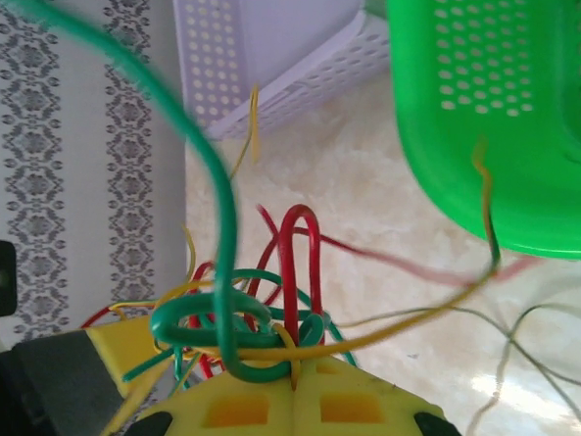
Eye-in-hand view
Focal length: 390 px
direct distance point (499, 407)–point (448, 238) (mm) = 113
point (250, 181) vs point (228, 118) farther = point (250, 181)
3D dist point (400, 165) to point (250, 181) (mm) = 218
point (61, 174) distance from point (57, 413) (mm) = 500
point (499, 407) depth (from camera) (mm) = 244
